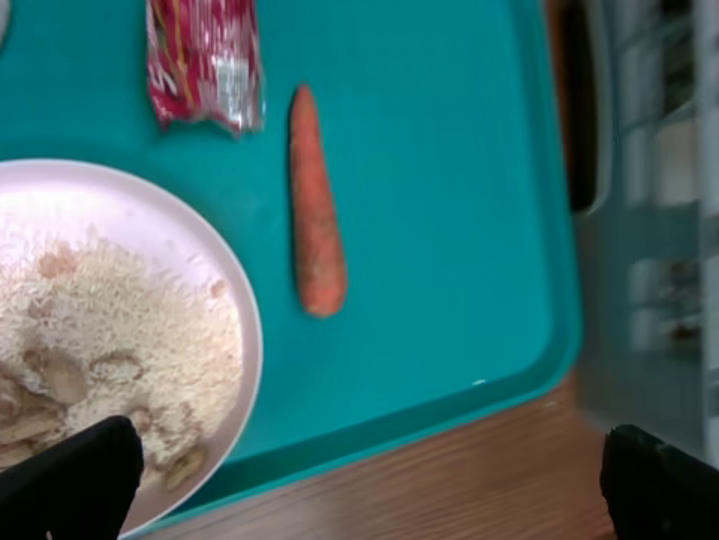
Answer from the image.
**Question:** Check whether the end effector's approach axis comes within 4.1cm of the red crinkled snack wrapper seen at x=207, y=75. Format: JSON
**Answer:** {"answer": false}

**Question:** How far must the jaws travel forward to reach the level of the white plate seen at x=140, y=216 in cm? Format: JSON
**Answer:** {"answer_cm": 16.1}

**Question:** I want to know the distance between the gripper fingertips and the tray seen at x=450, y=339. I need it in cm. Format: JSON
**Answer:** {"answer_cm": 24.0}

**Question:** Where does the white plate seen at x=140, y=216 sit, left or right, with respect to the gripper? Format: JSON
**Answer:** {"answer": "left"}

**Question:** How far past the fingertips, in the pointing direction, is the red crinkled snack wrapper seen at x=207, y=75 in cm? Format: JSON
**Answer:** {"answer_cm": 20.5}

